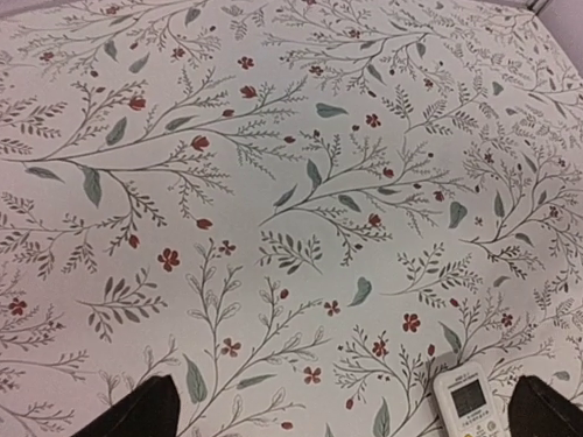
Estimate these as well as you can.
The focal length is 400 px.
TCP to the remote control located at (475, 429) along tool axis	10.5 cm
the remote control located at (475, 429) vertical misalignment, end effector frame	18.7 cm down
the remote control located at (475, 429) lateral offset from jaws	10.3 cm right
